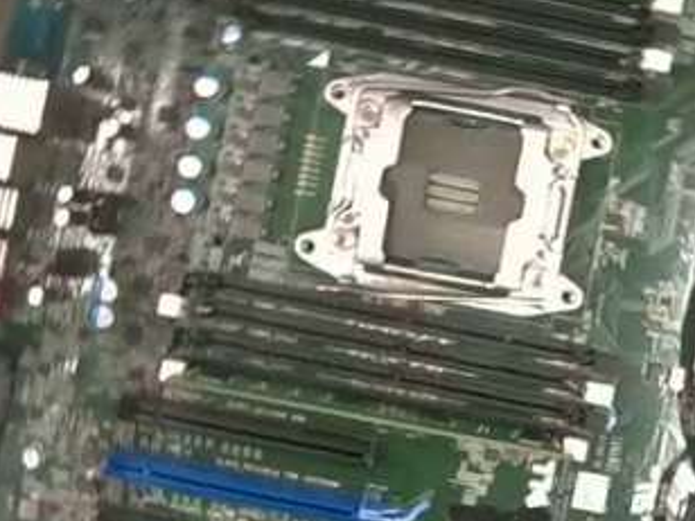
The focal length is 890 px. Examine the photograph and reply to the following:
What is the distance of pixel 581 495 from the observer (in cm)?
31.0

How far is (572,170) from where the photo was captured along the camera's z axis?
304 mm

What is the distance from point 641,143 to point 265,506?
0.183m

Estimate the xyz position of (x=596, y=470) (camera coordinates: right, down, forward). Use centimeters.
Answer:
(8.8, 7.4, 30.8)

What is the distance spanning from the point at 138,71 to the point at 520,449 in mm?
192

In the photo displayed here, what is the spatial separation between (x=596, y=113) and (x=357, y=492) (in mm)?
158

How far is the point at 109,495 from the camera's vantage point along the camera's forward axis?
0.333 m

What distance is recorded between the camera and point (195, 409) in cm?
32.7

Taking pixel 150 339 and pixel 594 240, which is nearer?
pixel 594 240

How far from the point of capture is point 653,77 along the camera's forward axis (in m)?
0.296

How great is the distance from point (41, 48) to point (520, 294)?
19.0 centimetres

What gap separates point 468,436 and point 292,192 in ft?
0.349

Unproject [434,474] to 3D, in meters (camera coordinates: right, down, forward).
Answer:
(0.031, 0.076, 0.317)

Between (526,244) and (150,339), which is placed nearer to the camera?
(526,244)

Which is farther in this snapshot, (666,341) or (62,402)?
(62,402)

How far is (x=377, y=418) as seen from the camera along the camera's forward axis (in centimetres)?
31.9

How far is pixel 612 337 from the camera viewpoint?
30.7 cm

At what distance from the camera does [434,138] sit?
0.311 metres

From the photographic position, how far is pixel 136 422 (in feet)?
1.076

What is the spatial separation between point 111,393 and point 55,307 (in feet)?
0.121

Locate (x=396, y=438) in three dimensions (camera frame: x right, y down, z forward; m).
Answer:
(0.018, 0.063, 0.318)
